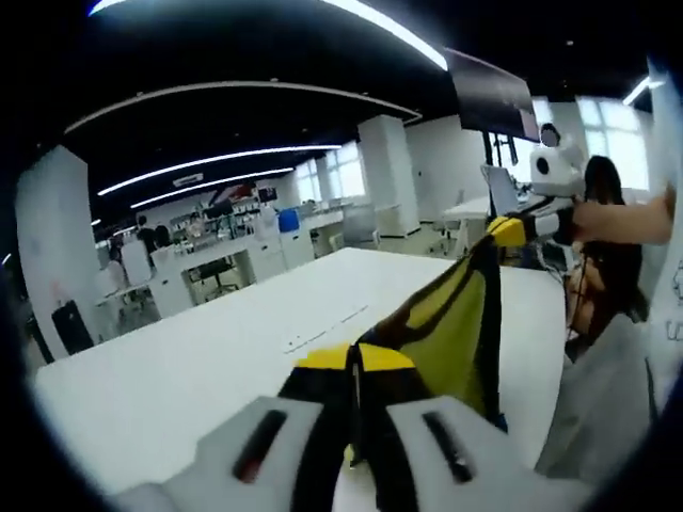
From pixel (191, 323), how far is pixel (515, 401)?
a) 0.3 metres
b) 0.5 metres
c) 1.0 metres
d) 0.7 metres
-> c)
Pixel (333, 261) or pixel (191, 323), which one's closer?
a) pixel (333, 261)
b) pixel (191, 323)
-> b)
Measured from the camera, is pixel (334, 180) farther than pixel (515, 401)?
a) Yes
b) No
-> a)
